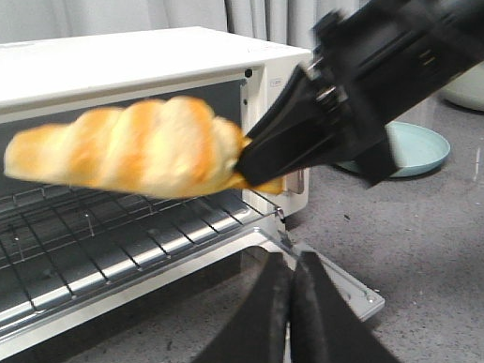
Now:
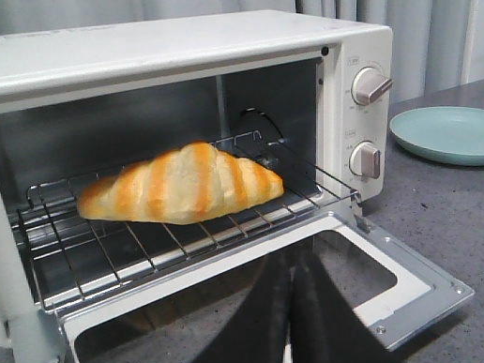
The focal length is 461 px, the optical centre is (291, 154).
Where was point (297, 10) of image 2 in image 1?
[228, 26]
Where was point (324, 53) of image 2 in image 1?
[247, 76]
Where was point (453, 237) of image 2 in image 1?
[372, 247]
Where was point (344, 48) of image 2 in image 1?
[267, 70]
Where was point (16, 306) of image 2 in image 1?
out of view
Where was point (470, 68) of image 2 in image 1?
hidden
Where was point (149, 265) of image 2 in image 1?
[67, 291]
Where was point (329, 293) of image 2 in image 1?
on the gripper
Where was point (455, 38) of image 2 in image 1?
hidden
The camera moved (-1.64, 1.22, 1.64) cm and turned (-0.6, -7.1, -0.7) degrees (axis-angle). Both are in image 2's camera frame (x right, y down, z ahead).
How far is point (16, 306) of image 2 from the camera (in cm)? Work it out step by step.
Same point in image 1: out of view, so can't triangulate
Depth by eye ~ 30.9 cm
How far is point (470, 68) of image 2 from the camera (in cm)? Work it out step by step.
Same point in image 1: hidden, so can't triangulate
Depth by eye ~ 93.9 cm
